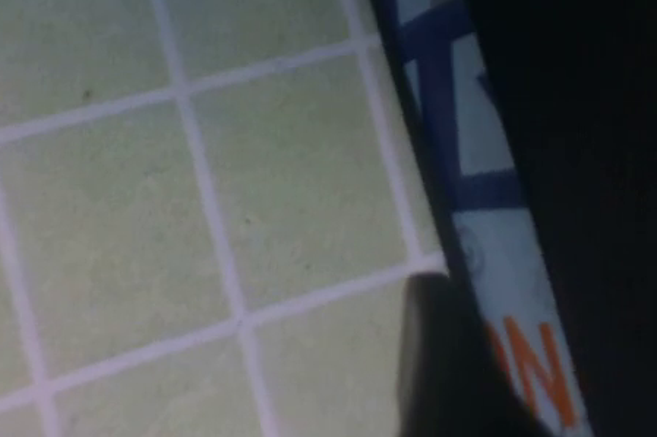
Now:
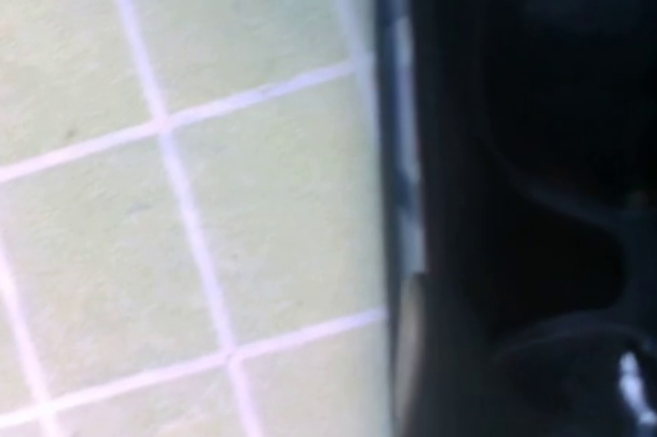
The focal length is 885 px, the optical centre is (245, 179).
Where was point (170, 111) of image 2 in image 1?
[189, 78]
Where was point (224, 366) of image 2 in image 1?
[235, 333]
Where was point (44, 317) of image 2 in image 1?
[48, 286]
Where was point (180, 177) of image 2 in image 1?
[197, 142]
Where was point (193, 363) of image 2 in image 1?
[205, 332]
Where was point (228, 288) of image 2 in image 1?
[241, 254]
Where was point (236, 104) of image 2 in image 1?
[252, 74]
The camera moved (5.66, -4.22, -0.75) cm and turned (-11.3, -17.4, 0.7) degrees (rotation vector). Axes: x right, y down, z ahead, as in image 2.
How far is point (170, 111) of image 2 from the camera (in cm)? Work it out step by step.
Same point in image 1: (189, 78)
Lens distortion: small
Without the rotation = (189, 78) rotated by (11.3, 17.4, -0.7) degrees = (464, -113)
Parallax in x = 464 - 170 = 294 px
Pixels from centre = 464 - 245 = 219 px
Depth = (focal length * move right - pixels from centre * move ahead) / parallax = (885 * 5.66 - 219 * (-0.75)) / 294 = (5009.1 - (-164.25)) / 294 = 5173.35 / 294 = 17.6 cm
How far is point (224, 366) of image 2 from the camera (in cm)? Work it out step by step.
Same point in image 1: (235, 333)
Lens distortion: small
Without the rotation = (235, 333) rotated by (11.3, 17.4, -0.7) degrees = (511, 157)
Parallax in x = 511 - 224 = 287 px
Pixels from centre = 511 - 245 = 266 px
Depth = (focal length * move right - pixels from centre * move ahead) / parallax = (885 * 5.66 - 266 * (-0.75)) / 287 = (5009.1 - (-199.5)) / 287 = 5208.6 / 287 = 18.1 cm
